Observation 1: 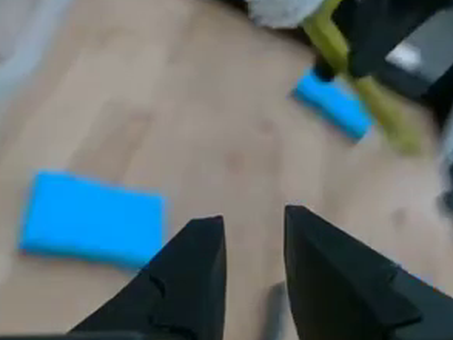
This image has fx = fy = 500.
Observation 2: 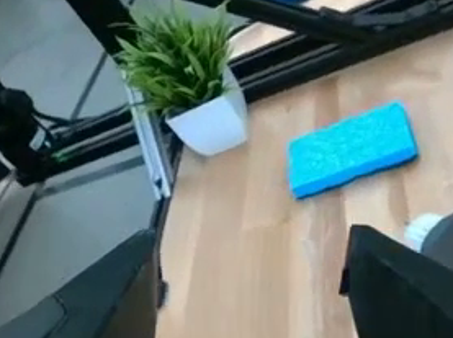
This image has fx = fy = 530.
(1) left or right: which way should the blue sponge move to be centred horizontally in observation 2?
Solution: left
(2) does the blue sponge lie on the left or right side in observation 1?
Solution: left
